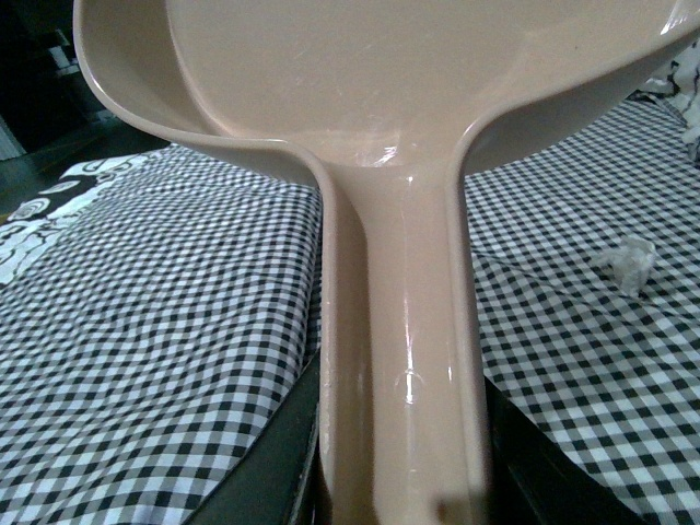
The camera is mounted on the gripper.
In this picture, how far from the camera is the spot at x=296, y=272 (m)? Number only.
0.576
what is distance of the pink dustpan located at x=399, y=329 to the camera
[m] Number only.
0.092
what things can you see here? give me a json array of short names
["glossy beige-pink scoop-shaped object with a handle", "black and white checked cloth", "crumpled whitish scrap", "black and white patterned fabric", "dark gripper jaws"]
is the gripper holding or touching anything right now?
it seems to be holding a glossy beige-pink scoop-shaped object by its handle.
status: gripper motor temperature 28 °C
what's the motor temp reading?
28 °c
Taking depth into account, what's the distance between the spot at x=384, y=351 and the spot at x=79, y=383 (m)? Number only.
0.493
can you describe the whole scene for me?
a shiny beige-pink object with a wide scoop-like top and a grooved handle fills the middle of the view, with dark gripper jaws at the bottom. behind it is a rumpled black and white checked cloth with a crumpled whitish scrap on the right. the top left background is dark, with some black and white patterned fabric near the left edge.
